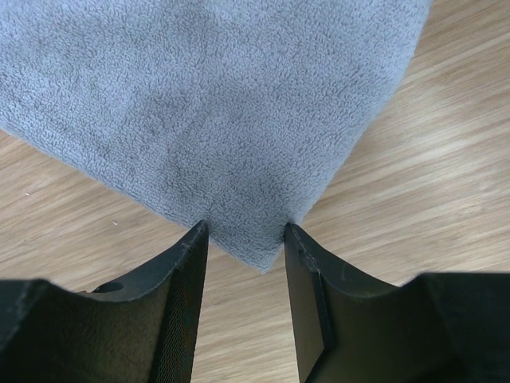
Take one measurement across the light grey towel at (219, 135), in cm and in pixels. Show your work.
Actual size: about 16.7 cm
Endpoints: (14, 135), (360, 135)
Apparent size = 360 - 14 = 346 px
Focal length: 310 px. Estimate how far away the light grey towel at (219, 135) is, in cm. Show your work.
Distance = focal length * actual size / apparent size = 310 * 16.7 / 346 = 15.0 cm
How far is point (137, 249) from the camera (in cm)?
17.6
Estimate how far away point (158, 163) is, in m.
0.147
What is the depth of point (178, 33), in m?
0.127
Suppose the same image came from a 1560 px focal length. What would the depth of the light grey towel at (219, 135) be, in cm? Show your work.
Distance = focal length * actual size / apparent size = 1560 * 16.7 / 346 = 75.3 cm
